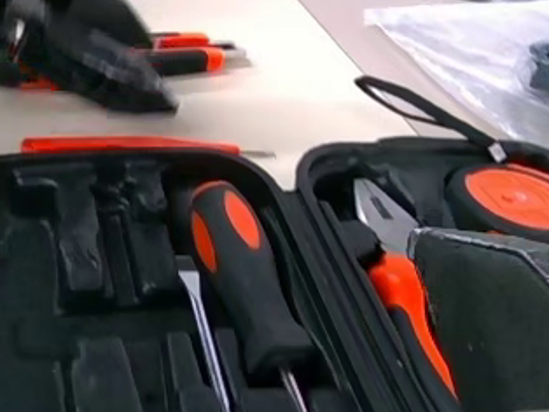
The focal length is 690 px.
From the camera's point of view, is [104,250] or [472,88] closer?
[104,250]

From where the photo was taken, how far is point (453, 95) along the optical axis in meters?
0.44

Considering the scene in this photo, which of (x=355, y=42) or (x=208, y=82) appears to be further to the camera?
(x=355, y=42)

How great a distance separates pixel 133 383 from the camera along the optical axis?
202mm

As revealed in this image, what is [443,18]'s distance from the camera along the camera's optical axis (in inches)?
20.59

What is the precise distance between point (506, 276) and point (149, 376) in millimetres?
150

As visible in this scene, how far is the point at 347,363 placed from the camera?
22.4 centimetres

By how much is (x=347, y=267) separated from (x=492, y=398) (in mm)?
170

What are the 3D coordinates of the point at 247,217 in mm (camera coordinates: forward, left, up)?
(265, 11, -4)

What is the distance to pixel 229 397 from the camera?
0.21 metres

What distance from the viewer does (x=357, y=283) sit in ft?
0.82

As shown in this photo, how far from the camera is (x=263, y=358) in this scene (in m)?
0.22

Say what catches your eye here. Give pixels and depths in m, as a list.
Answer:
- screwdriver (242,276): 0.244 m

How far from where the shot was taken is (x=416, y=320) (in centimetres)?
24.6

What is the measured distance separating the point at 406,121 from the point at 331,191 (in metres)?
0.11

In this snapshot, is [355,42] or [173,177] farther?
[355,42]

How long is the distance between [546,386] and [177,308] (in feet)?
0.58

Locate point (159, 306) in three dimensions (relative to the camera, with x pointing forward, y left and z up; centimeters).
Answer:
(24.0, 4.0, -3.5)
